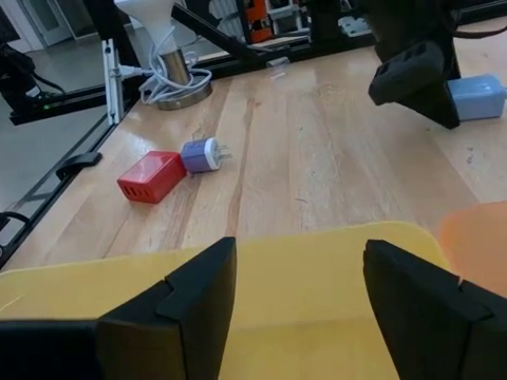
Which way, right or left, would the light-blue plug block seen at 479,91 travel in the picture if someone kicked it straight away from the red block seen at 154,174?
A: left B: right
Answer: B
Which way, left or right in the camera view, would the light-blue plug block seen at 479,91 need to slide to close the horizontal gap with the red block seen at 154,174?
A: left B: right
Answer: A
